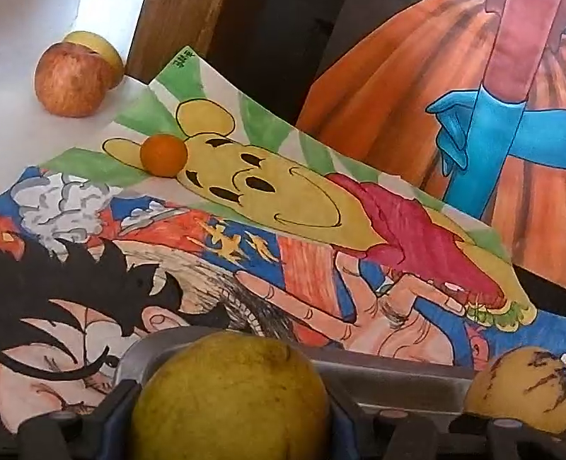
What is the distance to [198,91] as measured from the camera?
0.477m

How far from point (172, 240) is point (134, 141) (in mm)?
151

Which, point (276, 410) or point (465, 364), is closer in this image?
point (276, 410)

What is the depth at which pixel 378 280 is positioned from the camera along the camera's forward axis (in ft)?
0.954

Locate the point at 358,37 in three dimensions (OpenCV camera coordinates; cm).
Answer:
(10.4, -25.8, 66.7)

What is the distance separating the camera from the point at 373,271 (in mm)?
296

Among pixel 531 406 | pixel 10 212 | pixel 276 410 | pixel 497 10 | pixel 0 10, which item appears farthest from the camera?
pixel 497 10

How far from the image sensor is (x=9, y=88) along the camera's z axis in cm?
39.3

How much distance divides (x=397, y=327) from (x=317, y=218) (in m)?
0.142

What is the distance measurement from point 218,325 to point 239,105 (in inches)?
11.91

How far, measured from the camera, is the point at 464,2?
62.7 cm

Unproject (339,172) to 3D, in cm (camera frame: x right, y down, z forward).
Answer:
(5.3, -5.4, 48.9)

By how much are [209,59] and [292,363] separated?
0.430 metres

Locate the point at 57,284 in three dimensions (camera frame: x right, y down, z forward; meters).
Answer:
(-0.102, 0.024, 0.222)

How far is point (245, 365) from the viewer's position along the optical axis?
118 millimetres

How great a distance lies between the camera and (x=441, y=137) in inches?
27.85

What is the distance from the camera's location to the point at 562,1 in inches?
23.68

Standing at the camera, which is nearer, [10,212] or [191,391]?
[191,391]

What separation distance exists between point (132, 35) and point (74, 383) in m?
0.401

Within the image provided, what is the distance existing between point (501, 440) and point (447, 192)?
0.687 m

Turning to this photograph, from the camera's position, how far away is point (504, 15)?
24.62 inches

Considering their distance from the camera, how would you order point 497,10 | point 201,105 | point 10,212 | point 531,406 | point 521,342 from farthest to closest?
point 497,10 → point 201,105 → point 521,342 → point 10,212 → point 531,406

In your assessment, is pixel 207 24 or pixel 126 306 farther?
pixel 207 24
